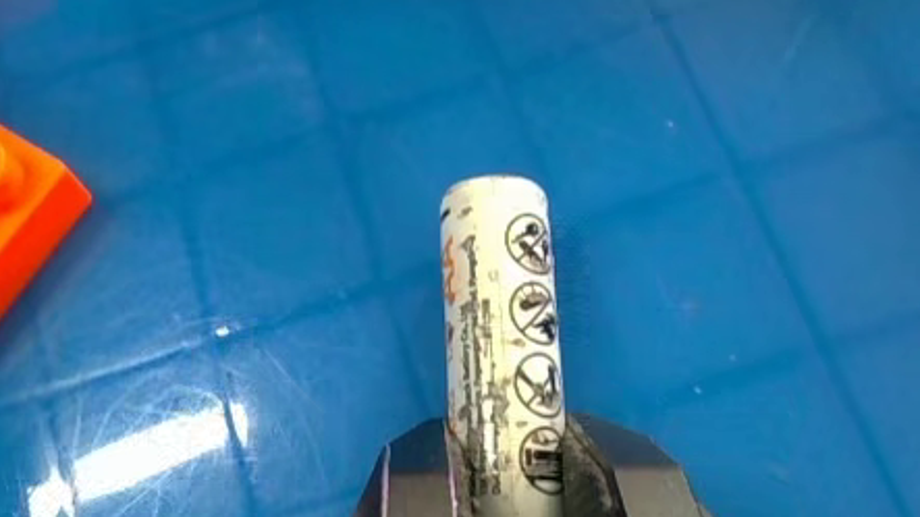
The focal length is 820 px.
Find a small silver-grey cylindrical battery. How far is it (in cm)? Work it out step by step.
Position in the image: (503, 339)
Opposite edges: (450, 377), (562, 373)
Apparent size = √((562 − 450)² + (377 − 373)²) = 112 px
Physical size ≈ 1.3 cm
Distance from the camera = focal length × physical size ÷ apparent size = 820 × 1.3 ÷ 112 = 9.5 cm
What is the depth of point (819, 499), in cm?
10.4
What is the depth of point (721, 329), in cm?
11.1
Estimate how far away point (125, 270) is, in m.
0.125
